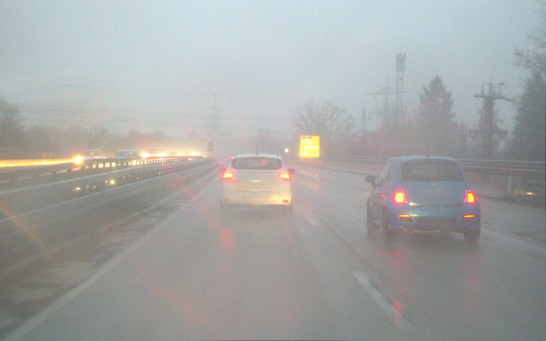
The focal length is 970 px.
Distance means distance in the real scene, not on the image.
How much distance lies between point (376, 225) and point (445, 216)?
110 centimetres

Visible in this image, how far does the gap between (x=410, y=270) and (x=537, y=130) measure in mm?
2938

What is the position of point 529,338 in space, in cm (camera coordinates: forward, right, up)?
(817, 216, -143)

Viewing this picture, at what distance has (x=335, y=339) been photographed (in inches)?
323

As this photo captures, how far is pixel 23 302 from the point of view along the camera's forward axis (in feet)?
33.1

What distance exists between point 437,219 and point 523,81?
2.56 meters

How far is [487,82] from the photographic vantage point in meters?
15.5

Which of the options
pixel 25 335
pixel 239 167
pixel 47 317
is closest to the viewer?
pixel 25 335

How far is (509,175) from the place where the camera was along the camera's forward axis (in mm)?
15448

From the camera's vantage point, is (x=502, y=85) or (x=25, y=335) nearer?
(x=25, y=335)

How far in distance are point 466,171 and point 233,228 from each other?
25.4 feet

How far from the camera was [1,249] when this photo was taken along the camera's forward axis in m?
12.5

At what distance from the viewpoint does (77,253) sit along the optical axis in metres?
14.0

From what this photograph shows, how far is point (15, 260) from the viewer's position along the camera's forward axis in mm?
12115

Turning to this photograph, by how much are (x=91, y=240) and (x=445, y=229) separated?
5679mm

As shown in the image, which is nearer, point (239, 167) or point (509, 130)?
point (509, 130)

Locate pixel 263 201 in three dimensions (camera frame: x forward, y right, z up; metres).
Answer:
(21.98, -0.17, -0.78)

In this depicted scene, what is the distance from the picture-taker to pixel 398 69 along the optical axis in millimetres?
15484

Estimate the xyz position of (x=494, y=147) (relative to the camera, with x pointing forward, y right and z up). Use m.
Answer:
(15.48, 3.56, 0.30)

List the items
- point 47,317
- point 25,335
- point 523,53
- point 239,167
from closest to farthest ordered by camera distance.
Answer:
point 25,335
point 47,317
point 523,53
point 239,167

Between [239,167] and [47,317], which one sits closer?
[47,317]

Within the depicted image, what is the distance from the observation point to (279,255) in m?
22.0

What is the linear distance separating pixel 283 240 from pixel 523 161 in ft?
26.0
